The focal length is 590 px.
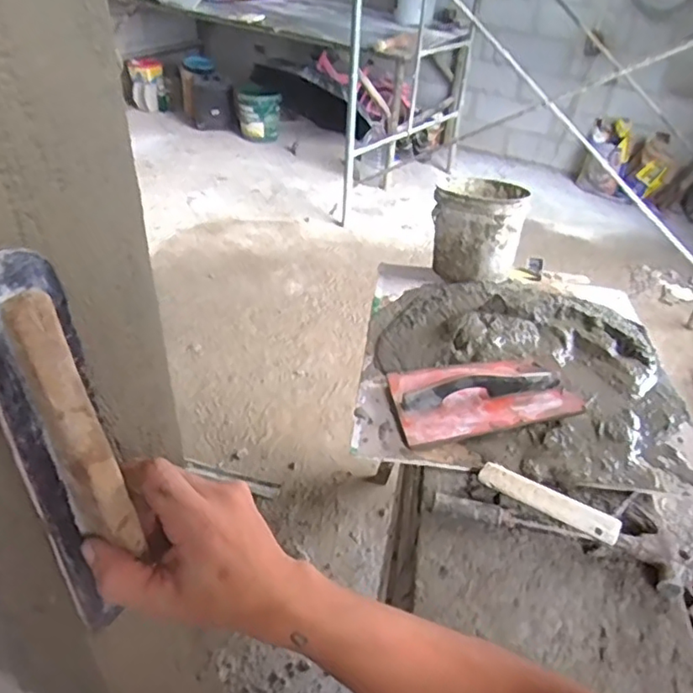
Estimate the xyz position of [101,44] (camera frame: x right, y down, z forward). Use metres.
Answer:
(-0.100, -0.124, 0.250)

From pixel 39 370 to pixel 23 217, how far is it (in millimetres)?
63

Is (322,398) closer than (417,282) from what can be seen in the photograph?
No

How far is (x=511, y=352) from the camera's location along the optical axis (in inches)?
40.57

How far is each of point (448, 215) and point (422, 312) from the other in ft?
0.77

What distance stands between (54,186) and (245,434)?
1.84 meters

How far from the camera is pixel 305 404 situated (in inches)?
85.87

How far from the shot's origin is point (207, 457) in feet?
6.42

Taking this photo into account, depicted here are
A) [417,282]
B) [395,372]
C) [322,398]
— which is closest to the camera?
[395,372]

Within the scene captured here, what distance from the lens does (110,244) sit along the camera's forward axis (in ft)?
0.96

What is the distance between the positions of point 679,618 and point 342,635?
1.789 feet

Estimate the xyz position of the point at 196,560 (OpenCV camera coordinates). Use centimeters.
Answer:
(-7.8, 11.2, 31.2)

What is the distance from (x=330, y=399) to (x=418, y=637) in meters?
1.86

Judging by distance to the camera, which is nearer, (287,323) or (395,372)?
(395,372)

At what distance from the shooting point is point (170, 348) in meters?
2.38

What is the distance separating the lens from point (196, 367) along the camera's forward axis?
231.0 centimetres

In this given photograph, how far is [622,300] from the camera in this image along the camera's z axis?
125.5 cm

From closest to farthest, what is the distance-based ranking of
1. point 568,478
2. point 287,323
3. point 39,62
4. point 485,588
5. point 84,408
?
point 39,62 → point 84,408 → point 485,588 → point 568,478 → point 287,323

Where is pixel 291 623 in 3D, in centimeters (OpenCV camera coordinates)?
(-3.1, 16.0, 34.0)

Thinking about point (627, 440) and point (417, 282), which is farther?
point (417, 282)

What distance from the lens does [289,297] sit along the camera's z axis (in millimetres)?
2749

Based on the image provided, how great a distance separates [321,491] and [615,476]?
1125 millimetres

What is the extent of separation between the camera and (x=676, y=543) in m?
1.76
